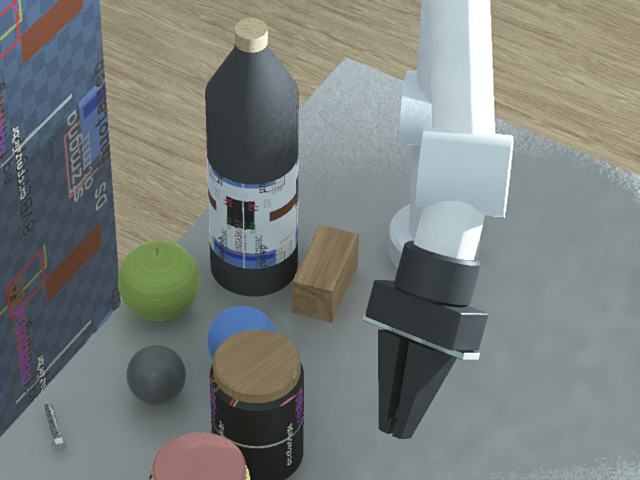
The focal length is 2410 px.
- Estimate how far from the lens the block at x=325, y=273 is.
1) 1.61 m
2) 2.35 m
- 2)
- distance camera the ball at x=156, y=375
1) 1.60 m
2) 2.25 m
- 2)
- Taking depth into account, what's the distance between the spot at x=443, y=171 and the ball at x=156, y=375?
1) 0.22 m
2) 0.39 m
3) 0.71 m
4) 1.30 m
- 2)
